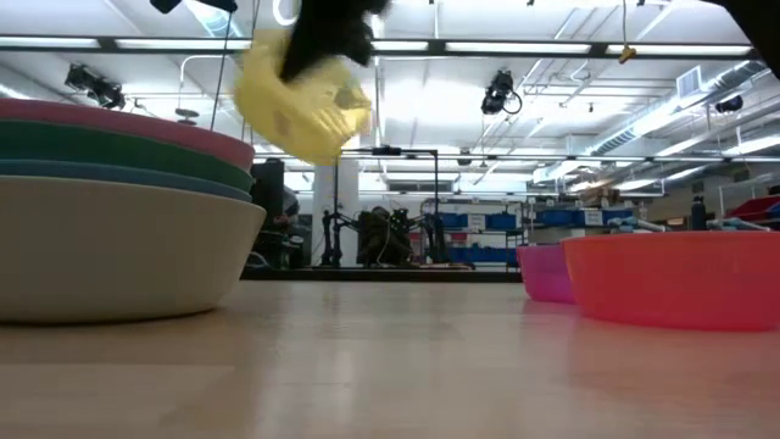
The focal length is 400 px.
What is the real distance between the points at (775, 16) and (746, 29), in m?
0.02
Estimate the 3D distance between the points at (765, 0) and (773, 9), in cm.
1.0
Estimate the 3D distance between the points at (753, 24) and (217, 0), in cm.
53.8
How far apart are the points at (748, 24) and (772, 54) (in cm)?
3.4
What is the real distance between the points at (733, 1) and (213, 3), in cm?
52.0
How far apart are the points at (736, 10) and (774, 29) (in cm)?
3.5
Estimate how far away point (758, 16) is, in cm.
35.2
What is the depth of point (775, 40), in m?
0.35
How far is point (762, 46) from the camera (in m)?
0.36
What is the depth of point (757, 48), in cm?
36.8
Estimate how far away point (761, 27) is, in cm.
35.6
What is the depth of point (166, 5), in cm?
48.2
